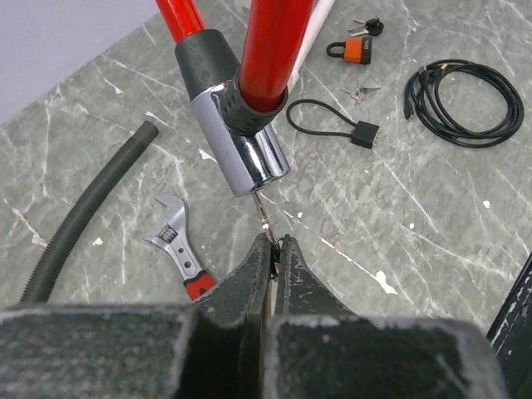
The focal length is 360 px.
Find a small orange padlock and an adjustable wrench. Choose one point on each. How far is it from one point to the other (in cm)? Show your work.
Small orange padlock: pixel (357, 46), depth ~ 56.8 cm
Adjustable wrench: pixel (168, 237), depth ~ 44.3 cm
Offset in the image plane ~ 38.7 cm
Depth offset = 56.8 - 44.3 = 12.5 cm
Distance = sqrt(offset in the image plane**2 + depth offset**2) = sqrt(38.7**2 + 12.5**2) = 40.7 cm
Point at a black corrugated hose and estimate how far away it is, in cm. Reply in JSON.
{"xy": [41, 283], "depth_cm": 41.6}
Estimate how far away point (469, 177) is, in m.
0.486
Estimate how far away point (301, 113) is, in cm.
53.8
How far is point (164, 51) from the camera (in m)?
0.601
